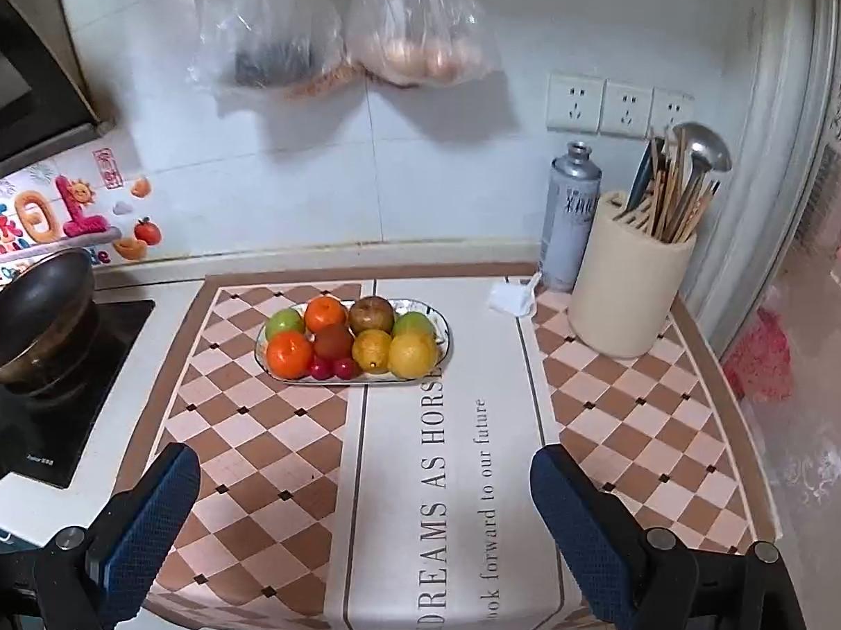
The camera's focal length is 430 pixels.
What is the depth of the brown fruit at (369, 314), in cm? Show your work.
Real span ≈ 6.2 cm
Edges: (348, 316), (393, 313)
Apparent span = √((393 − 348)² + (316 − 313)²) = 45 px
Distance from the camera = focal length × real span / apparent span = 430 × 6.2 / 45 = 59.2 cm
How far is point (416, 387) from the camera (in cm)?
56.3
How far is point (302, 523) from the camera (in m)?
0.444
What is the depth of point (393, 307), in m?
0.646
